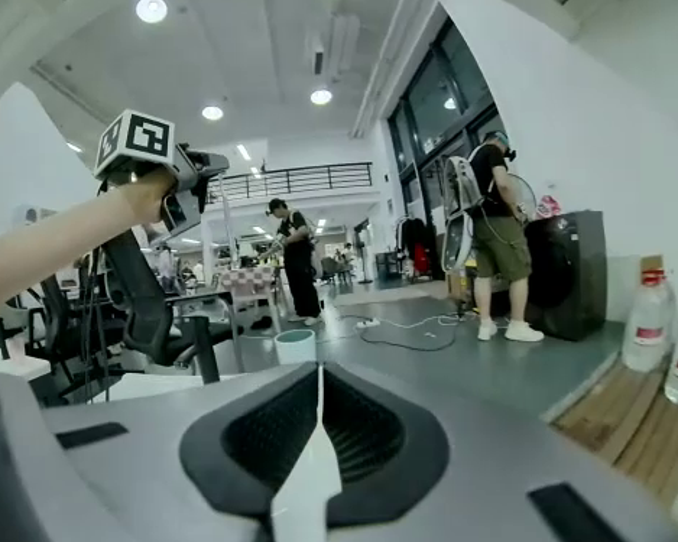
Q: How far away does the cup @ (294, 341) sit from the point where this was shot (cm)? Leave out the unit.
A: 43.4
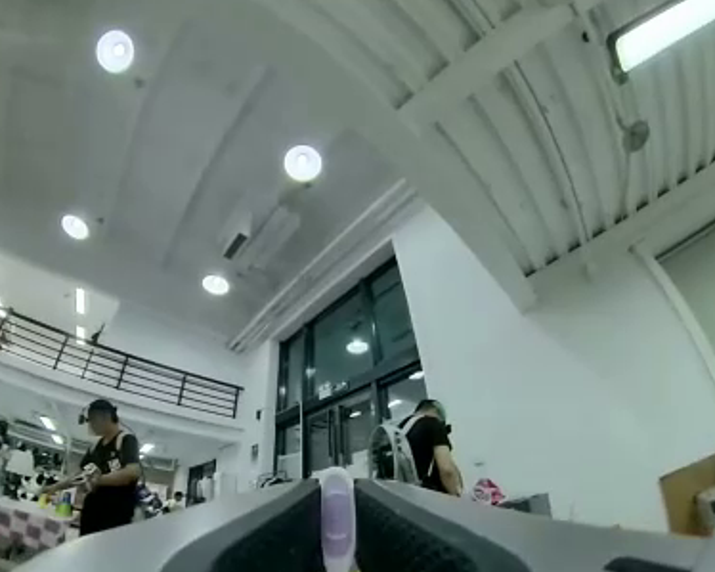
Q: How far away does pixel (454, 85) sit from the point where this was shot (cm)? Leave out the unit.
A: 135.2
